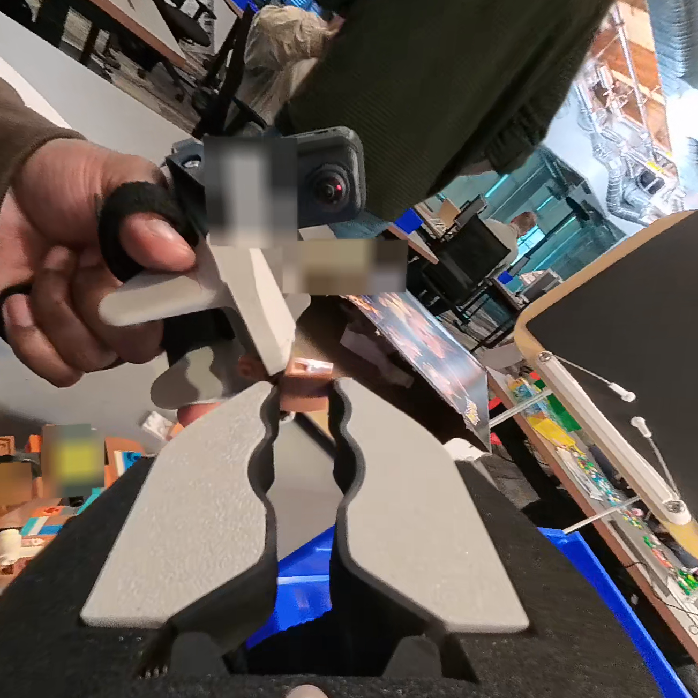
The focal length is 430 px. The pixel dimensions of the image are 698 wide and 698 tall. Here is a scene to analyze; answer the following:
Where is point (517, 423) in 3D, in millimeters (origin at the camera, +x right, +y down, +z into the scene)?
(668, 323, 1782)

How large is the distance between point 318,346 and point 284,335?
0.373 meters

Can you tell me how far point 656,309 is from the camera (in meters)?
0.506

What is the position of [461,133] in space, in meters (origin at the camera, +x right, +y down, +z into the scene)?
(0.225, -0.430, 1.008)

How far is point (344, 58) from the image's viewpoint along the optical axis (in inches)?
36.46

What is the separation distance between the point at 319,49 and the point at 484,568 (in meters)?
1.841

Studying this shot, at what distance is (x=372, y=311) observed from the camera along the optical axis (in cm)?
46.6

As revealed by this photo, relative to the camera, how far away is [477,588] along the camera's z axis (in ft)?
0.216

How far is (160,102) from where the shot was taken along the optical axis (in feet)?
11.764

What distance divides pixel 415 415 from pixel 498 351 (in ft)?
12.865

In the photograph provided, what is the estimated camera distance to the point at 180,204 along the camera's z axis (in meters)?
0.168

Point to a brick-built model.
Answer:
[15, 505]

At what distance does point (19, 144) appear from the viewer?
0.179 meters

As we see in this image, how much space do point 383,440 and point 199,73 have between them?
17.106 ft

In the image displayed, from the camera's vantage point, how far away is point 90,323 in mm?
177
